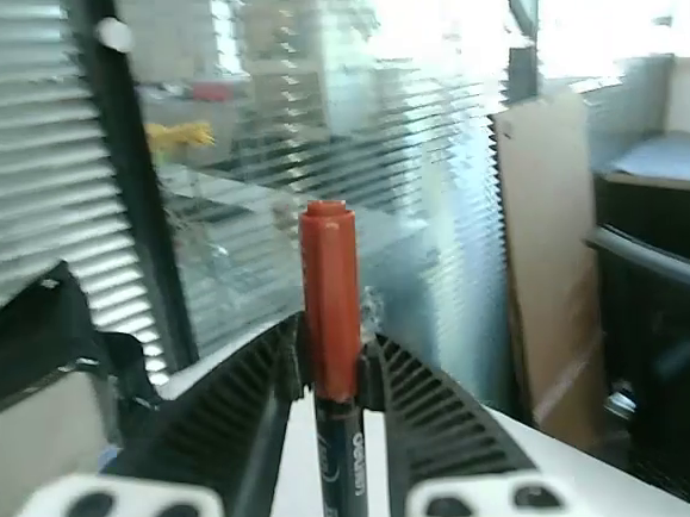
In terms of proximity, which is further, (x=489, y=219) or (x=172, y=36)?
(x=489, y=219)

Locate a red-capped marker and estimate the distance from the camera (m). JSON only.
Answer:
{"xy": [329, 282], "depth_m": 0.124}

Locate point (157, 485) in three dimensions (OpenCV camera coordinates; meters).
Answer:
(-0.026, 0.032, 0.077)

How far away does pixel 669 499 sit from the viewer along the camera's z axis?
1.593 ft

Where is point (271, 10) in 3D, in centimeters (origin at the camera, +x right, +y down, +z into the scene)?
(-10.4, -35.1, 75.8)

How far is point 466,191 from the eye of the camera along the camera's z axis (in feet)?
3.682

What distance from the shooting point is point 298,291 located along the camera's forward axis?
2.953ft

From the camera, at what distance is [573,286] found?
1263 millimetres

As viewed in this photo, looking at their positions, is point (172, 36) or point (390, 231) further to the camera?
point (390, 231)

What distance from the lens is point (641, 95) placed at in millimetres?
1477

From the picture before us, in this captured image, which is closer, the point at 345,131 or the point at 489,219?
the point at 345,131

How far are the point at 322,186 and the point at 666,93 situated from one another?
1.267 m

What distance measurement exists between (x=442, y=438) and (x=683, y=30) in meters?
1.925

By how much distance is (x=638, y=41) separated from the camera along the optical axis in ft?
4.633

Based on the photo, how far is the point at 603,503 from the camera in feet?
1.614

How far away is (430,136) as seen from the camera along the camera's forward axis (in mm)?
1022

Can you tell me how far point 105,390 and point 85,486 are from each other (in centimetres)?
44.6

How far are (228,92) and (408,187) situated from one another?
0.401m
